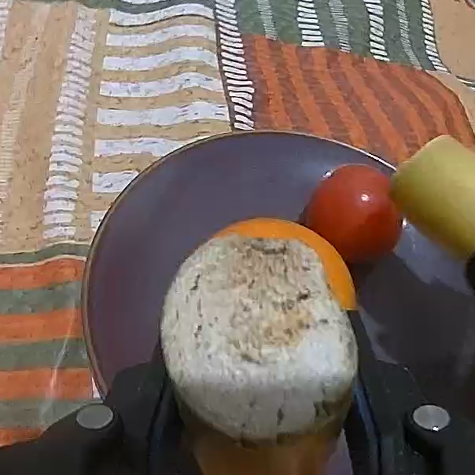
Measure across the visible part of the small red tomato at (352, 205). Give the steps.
Physical span ≈ 4.6 cm
Opposite edges: (323, 180), (395, 243)
Span in the image = √((395 - 323)² + (243 - 180)²) = 96 px
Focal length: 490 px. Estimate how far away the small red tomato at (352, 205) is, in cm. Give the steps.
Depth = focal length · physical span / span in the image = 490 · 4.6 / 96 = 23.5 cm
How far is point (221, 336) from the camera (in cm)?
8.3
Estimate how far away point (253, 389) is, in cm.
7.7
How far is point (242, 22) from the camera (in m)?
0.338
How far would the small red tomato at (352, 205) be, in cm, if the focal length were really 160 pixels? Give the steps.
Depth = focal length · physical span / span in the image = 160 · 4.6 / 96 = 7.7 cm
